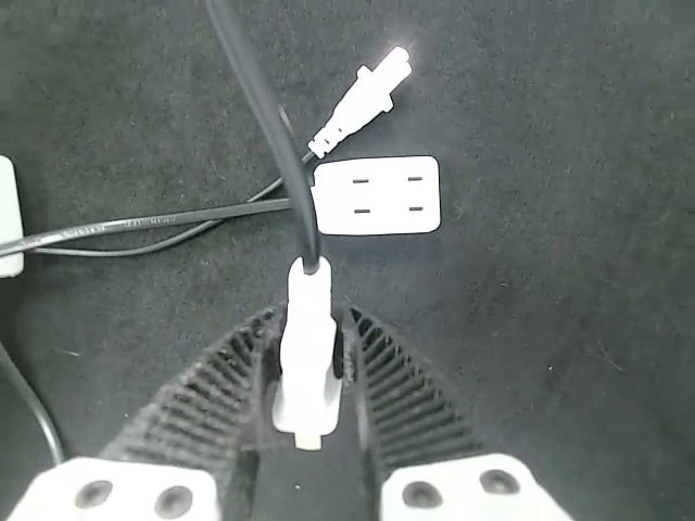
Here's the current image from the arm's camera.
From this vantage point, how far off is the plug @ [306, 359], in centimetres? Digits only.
11.8
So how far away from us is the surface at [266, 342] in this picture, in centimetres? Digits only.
11.4
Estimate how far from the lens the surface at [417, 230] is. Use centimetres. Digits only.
19.3
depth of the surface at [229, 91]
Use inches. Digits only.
8.2
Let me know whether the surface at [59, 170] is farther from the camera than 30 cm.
no
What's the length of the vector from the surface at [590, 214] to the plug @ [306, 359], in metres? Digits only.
0.155
